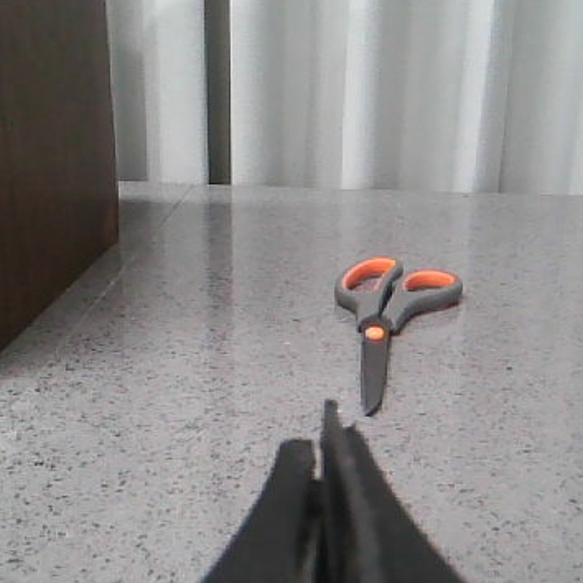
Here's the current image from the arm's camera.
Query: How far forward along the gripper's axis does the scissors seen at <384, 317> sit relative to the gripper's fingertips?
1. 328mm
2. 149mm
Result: 1
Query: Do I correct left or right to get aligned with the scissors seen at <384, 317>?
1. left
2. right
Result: 2
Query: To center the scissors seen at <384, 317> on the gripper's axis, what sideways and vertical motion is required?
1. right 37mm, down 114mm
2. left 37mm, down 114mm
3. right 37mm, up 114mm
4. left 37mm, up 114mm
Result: 1
